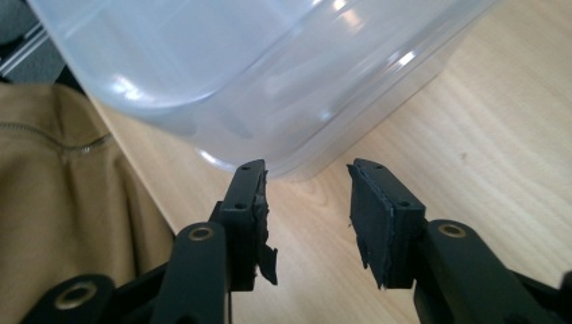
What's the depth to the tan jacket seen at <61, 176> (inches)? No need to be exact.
about 11 in
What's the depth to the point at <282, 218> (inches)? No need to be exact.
about 9 in
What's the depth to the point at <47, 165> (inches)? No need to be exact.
about 10 in
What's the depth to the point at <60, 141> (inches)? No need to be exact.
about 12 in
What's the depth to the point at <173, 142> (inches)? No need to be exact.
about 10 in
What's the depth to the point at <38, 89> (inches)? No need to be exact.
about 12 in
